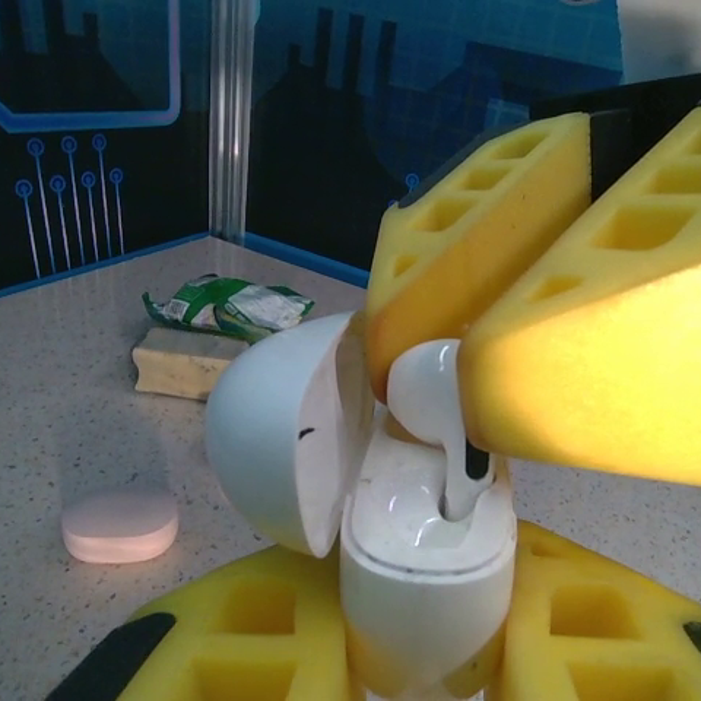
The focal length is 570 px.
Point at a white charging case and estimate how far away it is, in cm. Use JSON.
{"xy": [427, 570], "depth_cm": 5.6}
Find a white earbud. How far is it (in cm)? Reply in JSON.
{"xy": [427, 393], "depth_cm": 7.2}
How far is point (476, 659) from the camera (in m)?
0.060
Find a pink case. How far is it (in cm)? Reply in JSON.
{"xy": [120, 526], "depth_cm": 30.6}
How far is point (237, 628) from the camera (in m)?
0.066
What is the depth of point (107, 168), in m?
0.645
